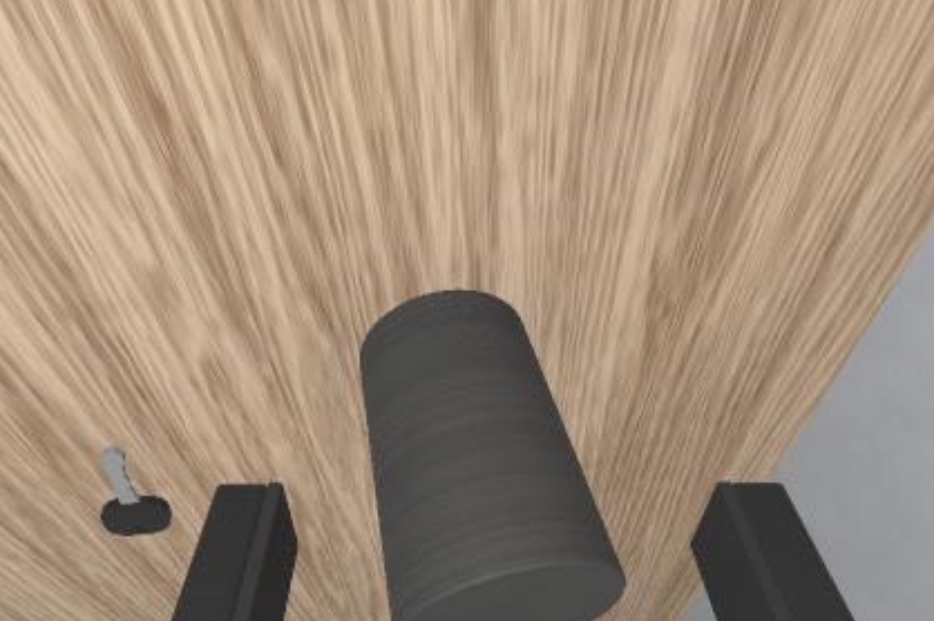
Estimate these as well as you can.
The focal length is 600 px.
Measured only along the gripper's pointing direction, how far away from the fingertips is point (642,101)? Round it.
Around 3 inches
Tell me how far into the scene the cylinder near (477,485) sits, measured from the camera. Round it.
Around 5 inches
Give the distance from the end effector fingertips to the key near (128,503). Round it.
Around 6 inches
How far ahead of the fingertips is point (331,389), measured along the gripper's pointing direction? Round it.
Around 3 inches
